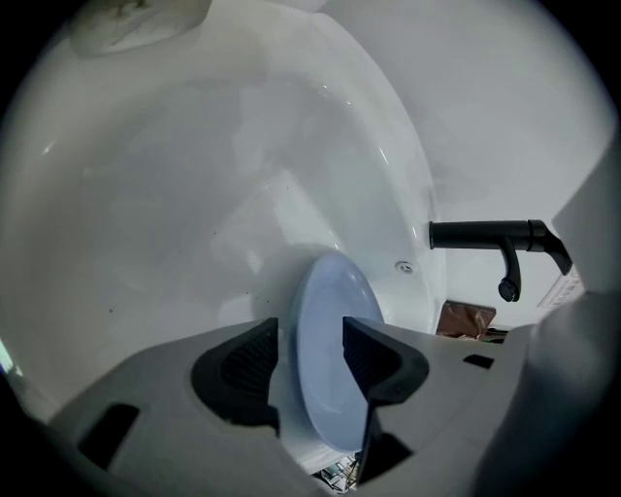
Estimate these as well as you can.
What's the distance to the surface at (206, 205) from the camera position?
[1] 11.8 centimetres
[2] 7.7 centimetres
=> 1
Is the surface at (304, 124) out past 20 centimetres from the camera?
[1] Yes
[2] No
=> 2
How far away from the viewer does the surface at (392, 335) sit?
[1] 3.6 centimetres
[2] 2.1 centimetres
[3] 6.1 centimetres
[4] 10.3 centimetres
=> 3
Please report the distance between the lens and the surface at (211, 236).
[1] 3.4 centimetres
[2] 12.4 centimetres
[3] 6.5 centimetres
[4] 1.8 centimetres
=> 2
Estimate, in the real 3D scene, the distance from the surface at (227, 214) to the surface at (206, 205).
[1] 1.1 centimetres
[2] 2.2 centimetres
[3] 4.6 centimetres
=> 2
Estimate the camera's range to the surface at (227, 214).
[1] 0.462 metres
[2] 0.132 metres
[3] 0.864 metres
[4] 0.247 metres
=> 2
